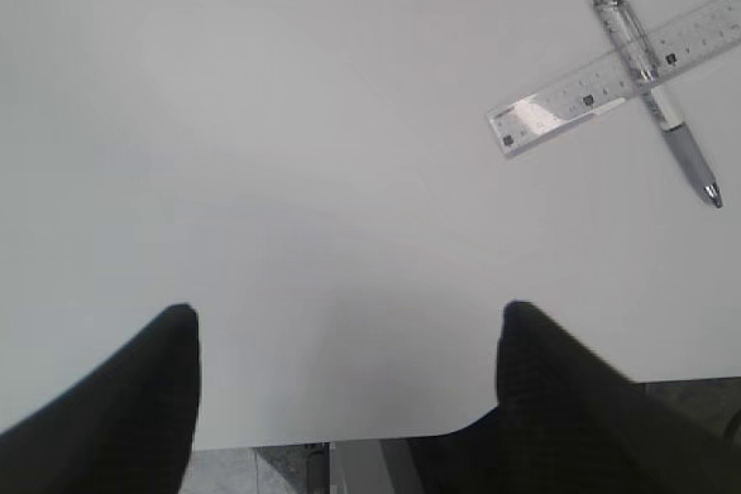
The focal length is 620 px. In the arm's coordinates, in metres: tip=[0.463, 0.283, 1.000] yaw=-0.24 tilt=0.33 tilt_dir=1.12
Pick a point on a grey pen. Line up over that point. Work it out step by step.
Grey pen: pixel (651, 90)
Going straight down, the gripper lands at: (313, 221)
Gap right in the image: about 0.190 m
Gap up in the image: about 0.077 m
Image right, in the arm's axes = (cos(yaw), sin(yaw)) = (cos(-0.24), sin(-0.24)) = (0.971, -0.238)
Image up, in the arm's axes = (-sin(yaw), cos(yaw)) = (0.238, 0.971)
Move = gap right * image right + gap up * image up = 0.190 * (0.971, -0.238) + 0.077 * (0.238, 0.971) = (0.203, 0.030) m
Target = tip + move = (0.463, 0.283) + (0.203, 0.030) = (0.666, 0.313) m
Length of the move = sqrt(0.203^2 + 0.030^2) = 0.205 m
Lined up before the move (within 0.02 m)? 0.205 >= 0.02, so no
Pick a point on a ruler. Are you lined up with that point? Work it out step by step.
Ruler: pixel (621, 80)
Going straight down, the gripper lands at: (313, 221)
Gap right in the image: about 0.173 m
Gap up in the image: about 0.083 m
Image right, in the arm's axes = (cos(yaw), sin(yaw)) = (cos(-0.24), sin(-0.24)) = (0.971, -0.238)
Image up, in the arm's axes = (-sin(yaw), cos(yaw)) = (0.238, 0.971)
Move = gap right * image right + gap up * image up = 0.173 * (0.971, -0.238) + 0.083 * (0.238, 0.971) = (0.188, 0.039) m
Target = tip + move = (0.463, 0.283) + (0.188, 0.039) = (0.651, 0.322) m
Length of the move = sqrt(0.188^2 + 0.039^2) = 0.192 m
Lined up (within 0.02 m)? 0.192 >= 0.02, so no
